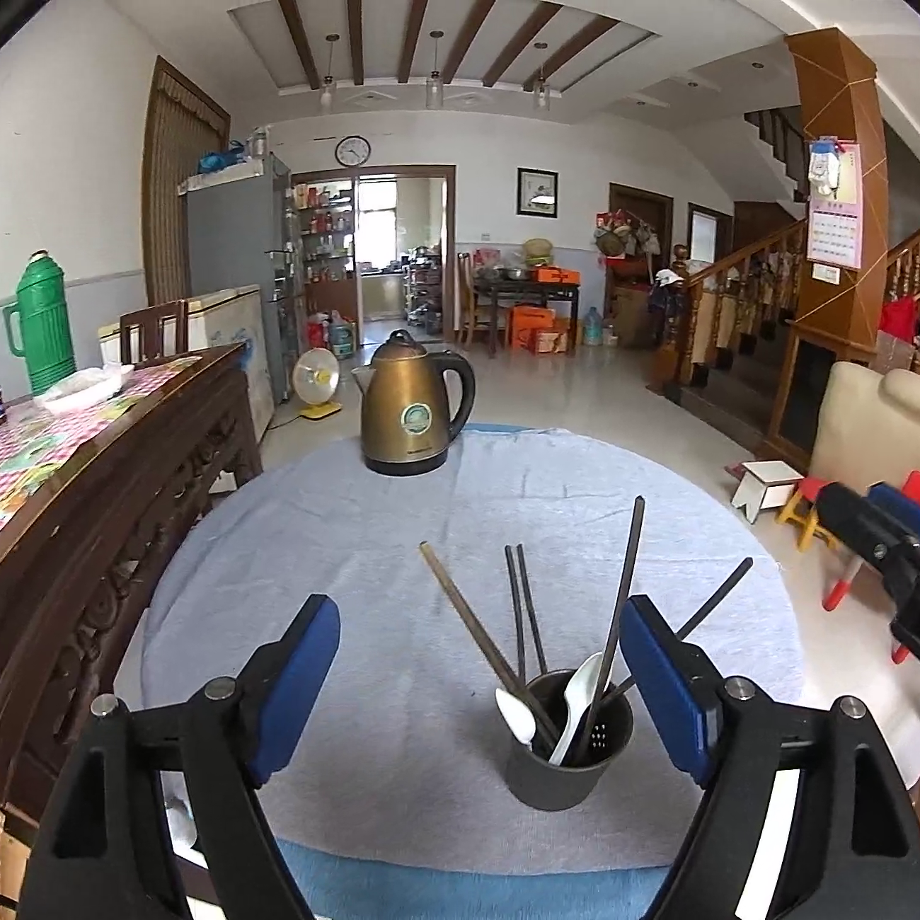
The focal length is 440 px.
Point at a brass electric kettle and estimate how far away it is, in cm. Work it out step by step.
Position in the image: (407, 426)
Opposite edges: (375, 470), (429, 352)
Size in pixels = √((429 − 375)² + (470 − 352)²) = 130 px
True size ≈ 22.2 cm
Depth = focal length × true size / size in pixels = 440 × 22.2 / 130 = 75.1 cm
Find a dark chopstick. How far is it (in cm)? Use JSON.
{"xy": [545, 726], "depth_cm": 26.2}
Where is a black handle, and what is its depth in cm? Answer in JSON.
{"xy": [446, 359], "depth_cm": 73.2}
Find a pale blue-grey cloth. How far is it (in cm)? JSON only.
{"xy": [395, 774], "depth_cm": 29.6}
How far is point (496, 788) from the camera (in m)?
0.29
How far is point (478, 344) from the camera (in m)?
4.48
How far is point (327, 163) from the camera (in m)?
3.41
